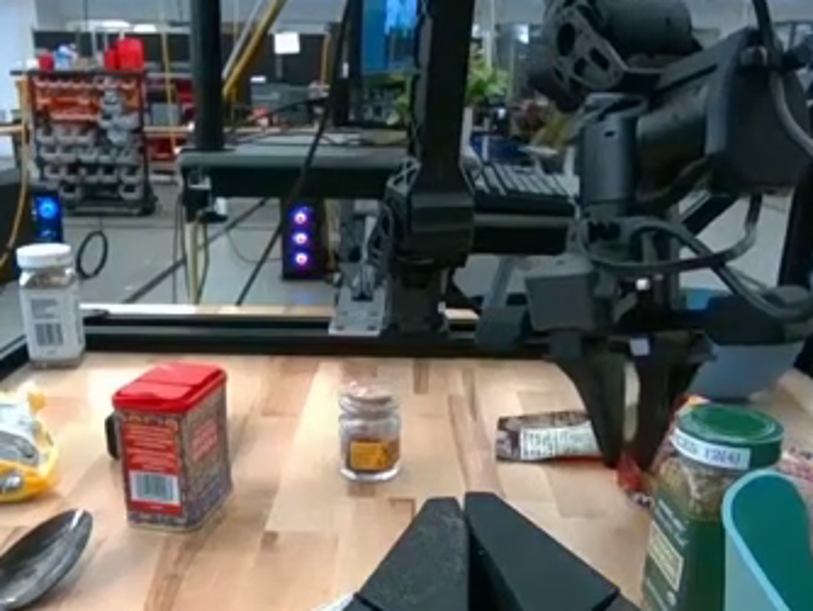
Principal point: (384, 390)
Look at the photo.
- Along the camera's axes (x forward, y left, z up), how many centimeters is the small amber jar from the gripper's fingertips in x, in y, and in z? Make each value positive if it lies on that axis's positive side of the fingertips.
= (39.7, 2.0, 1.0)
